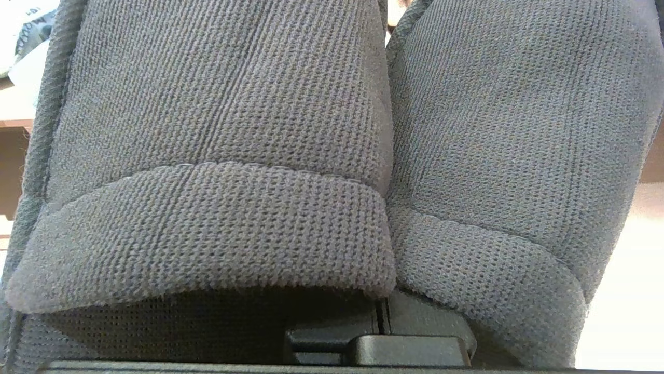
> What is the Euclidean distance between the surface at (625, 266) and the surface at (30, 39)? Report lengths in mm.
1503 mm
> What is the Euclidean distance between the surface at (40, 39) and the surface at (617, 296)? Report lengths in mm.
1440 mm
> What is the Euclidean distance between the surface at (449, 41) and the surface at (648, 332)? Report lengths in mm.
986 mm
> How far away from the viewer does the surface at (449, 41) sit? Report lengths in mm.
121 mm
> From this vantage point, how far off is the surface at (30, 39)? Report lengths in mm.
715 mm
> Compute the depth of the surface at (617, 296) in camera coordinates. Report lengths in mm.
809 mm
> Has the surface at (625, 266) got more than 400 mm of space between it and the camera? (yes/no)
yes
